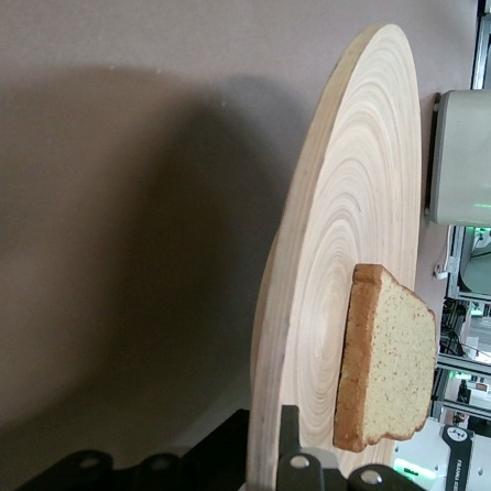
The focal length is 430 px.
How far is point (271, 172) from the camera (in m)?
0.271
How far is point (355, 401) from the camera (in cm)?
24.3
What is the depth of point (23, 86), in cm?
12.8
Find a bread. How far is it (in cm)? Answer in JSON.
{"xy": [389, 360], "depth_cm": 26.8}
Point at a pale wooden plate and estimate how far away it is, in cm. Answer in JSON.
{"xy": [352, 206], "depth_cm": 23.6}
